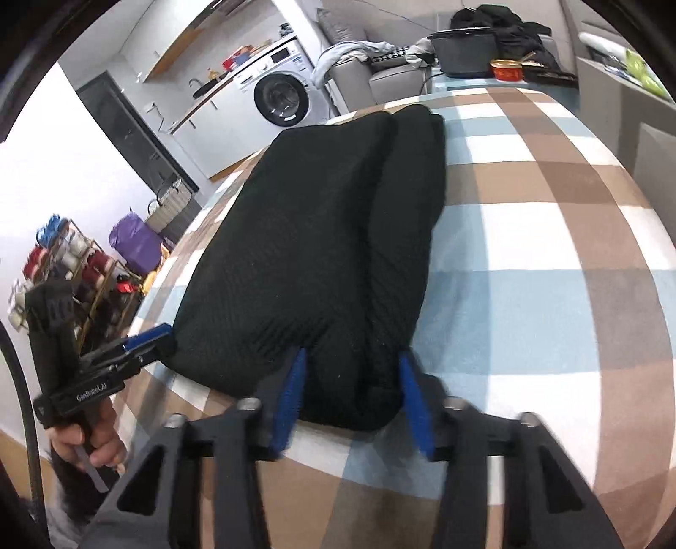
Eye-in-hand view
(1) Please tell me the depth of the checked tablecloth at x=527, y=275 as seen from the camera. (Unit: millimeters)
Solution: 129mm.
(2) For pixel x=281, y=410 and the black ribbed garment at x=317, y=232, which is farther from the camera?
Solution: The black ribbed garment at x=317, y=232.
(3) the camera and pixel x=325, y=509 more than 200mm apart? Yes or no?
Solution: No.
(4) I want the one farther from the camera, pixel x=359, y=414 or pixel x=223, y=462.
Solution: Pixel x=359, y=414.
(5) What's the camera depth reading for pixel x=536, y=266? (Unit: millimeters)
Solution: 129mm.
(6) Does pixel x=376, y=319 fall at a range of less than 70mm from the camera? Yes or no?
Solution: No.
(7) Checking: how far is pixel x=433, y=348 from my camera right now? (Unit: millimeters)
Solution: 132mm.
